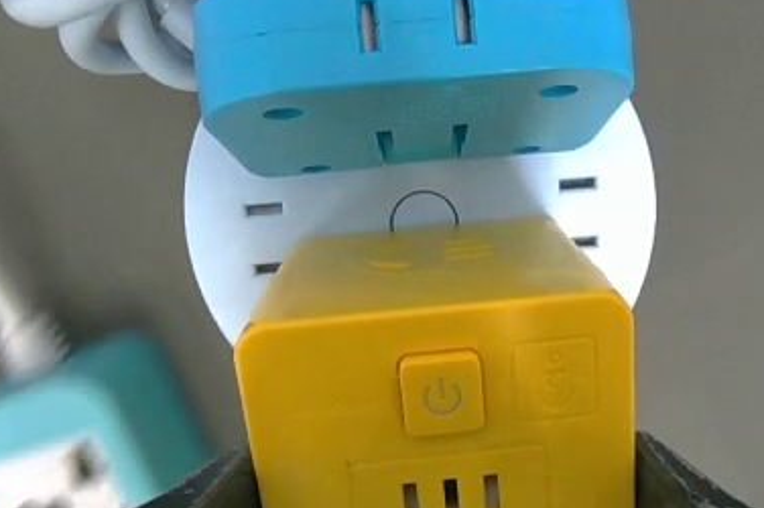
Reading across the image the way English is read, which one comes later, the blue plug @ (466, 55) or the round white socket?
(A) the round white socket
(B) the blue plug
-> B
If the blue plug's image x-coordinate (increasing rightward) were mistakenly reported using the round white socket's, would the value be too large or too small?
(A) too large
(B) too small
-> B
